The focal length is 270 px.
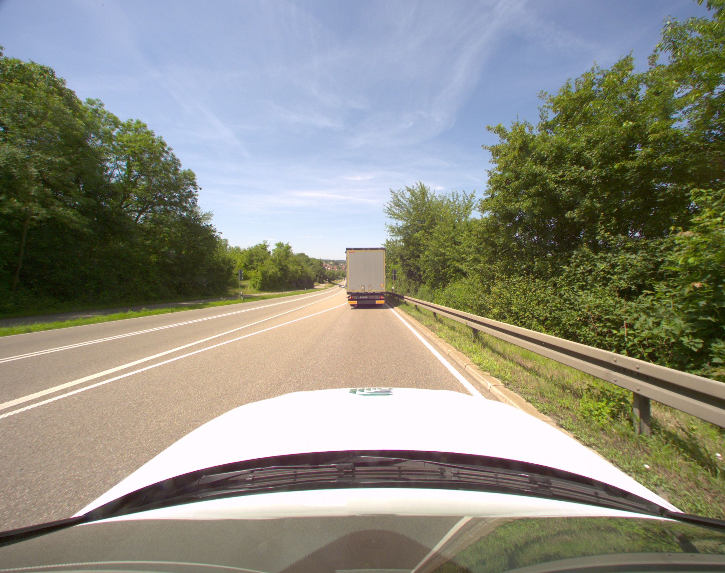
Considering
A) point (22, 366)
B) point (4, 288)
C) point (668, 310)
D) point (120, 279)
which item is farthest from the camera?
point (120, 279)

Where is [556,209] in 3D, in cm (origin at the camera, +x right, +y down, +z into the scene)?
(490, -194, 704)

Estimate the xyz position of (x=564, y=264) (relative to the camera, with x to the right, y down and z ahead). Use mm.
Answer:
(5280, -536, 7281)

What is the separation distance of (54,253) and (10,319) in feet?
18.5

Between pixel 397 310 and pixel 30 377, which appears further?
pixel 397 310

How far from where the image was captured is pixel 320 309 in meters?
17.6

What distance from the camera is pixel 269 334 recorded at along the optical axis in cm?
875

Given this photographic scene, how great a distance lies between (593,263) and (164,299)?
32.3 metres

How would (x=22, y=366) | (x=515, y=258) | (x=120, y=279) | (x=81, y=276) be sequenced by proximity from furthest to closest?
(x=120, y=279) → (x=81, y=276) → (x=515, y=258) → (x=22, y=366)

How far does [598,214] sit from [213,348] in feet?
31.2

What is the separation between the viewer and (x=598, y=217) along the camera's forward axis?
19.7 ft

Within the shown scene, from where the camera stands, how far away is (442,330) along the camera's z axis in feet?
26.5

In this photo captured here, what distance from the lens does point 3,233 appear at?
14522 mm

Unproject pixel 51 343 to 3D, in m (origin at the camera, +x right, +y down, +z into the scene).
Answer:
(-8.89, 1.62, 7.64)

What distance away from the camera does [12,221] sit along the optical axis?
1681 cm

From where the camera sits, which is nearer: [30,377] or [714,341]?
[714,341]

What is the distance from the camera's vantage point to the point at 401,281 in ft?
122

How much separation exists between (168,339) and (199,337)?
801mm

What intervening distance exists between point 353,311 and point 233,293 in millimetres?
36696

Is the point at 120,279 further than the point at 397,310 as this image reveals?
Yes

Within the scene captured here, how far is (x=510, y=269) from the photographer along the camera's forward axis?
9.60 m

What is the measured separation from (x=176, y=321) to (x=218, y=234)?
2574 cm

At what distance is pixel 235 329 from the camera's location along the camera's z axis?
974 cm
